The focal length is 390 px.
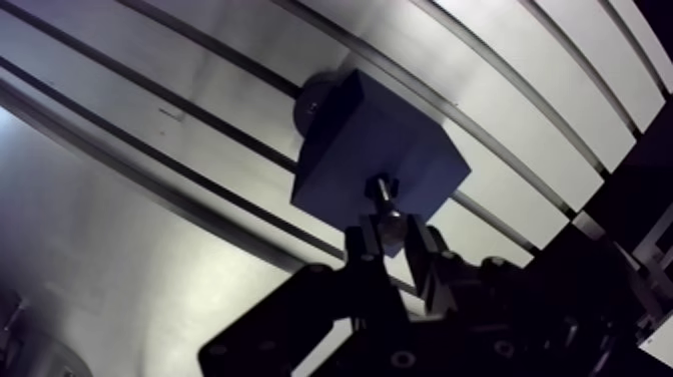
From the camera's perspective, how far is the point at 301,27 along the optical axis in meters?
0.233

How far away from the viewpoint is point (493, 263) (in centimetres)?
13.0

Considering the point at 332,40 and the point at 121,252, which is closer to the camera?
the point at 332,40

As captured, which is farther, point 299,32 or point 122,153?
point 122,153

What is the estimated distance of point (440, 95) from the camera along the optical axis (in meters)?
0.254

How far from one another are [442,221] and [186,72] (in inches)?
8.97

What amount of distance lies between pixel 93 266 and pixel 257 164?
209 millimetres

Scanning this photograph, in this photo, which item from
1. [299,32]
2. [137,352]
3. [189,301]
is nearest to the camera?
[299,32]

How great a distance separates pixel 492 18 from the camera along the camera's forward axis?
222 mm

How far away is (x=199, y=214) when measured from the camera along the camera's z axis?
12.11 inches

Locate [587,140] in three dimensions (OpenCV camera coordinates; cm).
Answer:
(22.1, -4.3, 26.3)

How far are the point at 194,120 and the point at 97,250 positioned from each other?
17.0 cm

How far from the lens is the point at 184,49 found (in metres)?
0.241

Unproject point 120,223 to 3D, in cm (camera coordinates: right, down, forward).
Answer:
(-17.6, 2.7, 30.3)

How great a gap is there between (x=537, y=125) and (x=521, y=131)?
0.59 inches

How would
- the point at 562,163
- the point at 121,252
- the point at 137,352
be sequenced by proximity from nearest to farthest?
the point at 562,163 → the point at 121,252 → the point at 137,352

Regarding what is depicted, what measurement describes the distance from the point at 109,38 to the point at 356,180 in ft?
0.674

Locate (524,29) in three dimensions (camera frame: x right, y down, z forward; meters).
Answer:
(0.141, -0.114, 0.224)

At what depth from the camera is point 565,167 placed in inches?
10.90

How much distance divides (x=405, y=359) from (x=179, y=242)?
26.9 cm

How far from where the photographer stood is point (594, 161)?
0.281m

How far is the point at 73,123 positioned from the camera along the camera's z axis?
271 millimetres

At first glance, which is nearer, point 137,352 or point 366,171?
point 366,171
